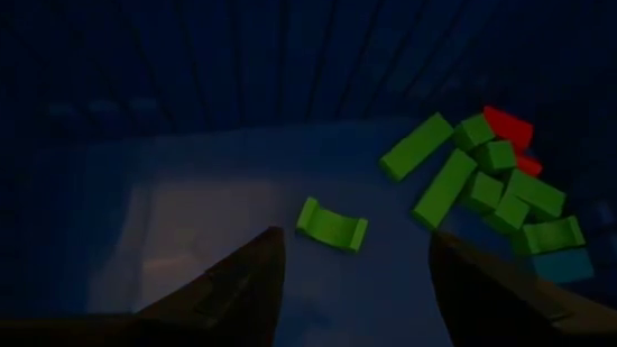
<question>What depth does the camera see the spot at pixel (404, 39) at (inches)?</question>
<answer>about 10.9 in</answer>
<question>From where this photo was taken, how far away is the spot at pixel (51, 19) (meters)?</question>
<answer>about 0.214 m</answer>
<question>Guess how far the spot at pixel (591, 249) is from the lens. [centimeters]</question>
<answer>about 34.1 cm</answer>
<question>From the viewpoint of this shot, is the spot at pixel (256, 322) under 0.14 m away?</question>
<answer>yes</answer>
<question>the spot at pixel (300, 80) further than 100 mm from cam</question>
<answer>yes</answer>
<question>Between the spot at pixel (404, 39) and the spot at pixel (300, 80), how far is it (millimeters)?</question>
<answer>about 89 mm</answer>
